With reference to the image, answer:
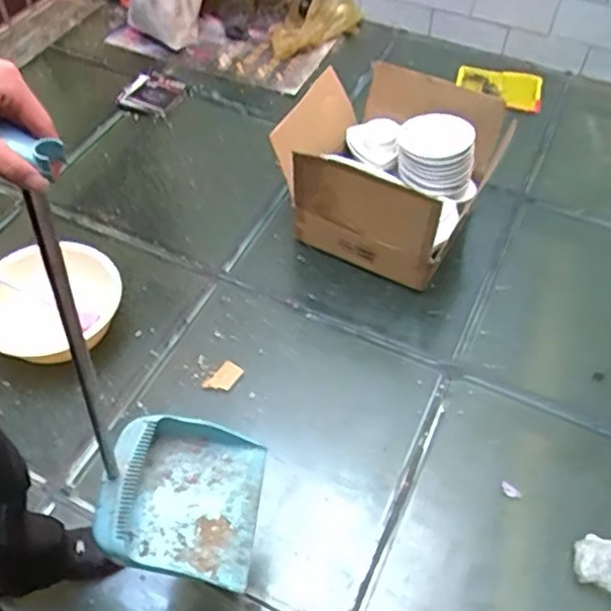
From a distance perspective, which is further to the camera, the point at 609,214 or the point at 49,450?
the point at 609,214

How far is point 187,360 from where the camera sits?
60.70 inches

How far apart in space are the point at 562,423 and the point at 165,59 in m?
1.88

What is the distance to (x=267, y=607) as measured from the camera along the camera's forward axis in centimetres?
121.6

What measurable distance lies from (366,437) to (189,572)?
587 millimetres

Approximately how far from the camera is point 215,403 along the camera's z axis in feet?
4.86

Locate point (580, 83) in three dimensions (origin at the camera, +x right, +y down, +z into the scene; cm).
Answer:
(98.9, -79.9, 234.3)

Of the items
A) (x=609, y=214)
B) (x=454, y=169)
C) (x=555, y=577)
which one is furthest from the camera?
(x=609, y=214)

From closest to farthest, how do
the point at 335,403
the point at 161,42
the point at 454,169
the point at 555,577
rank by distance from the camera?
1. the point at 555,577
2. the point at 335,403
3. the point at 454,169
4. the point at 161,42

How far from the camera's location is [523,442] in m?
1.48

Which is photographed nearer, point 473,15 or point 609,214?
point 609,214

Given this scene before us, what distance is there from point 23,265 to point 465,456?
1132 millimetres

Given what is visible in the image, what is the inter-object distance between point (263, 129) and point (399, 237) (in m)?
0.71

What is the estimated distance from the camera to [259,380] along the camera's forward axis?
1510mm

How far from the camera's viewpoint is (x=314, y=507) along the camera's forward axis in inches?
52.88

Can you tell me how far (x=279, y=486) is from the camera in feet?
4.48

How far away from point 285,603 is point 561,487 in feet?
2.14

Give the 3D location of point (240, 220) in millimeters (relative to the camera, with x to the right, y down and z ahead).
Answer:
(-193, -252, 1887)

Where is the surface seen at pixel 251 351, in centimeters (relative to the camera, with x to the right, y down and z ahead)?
(-13.4, 11.4, 157.0)

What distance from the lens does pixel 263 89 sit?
88.12 inches

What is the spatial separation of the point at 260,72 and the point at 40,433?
1.54m

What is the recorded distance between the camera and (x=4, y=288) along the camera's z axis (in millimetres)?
1507

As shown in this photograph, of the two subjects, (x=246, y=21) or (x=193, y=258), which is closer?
(x=193, y=258)
